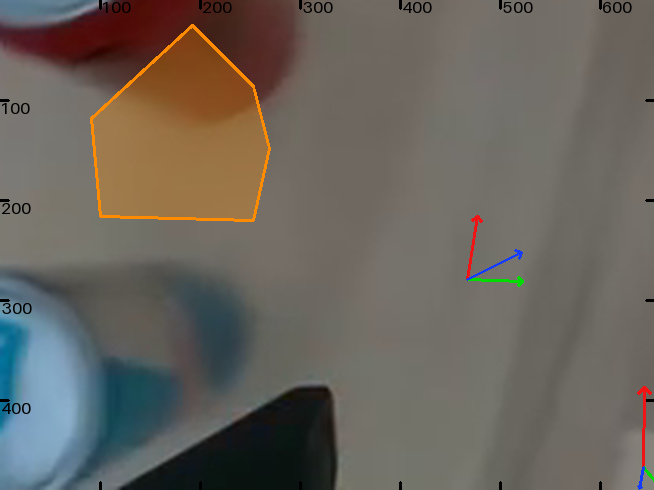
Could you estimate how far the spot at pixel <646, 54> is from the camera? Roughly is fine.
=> 15 inches.
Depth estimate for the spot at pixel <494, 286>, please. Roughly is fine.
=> 13 inches.
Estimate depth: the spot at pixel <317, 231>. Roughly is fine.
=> 14 inches.
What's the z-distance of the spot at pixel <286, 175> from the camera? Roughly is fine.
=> 14 inches.
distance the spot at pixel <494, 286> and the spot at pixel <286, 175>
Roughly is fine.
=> 3 inches.
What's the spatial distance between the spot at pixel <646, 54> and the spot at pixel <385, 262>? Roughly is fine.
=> 5 inches.
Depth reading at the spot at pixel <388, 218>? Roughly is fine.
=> 14 inches.
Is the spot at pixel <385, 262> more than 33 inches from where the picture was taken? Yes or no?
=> No.
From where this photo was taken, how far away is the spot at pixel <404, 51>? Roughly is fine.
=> 14 inches.
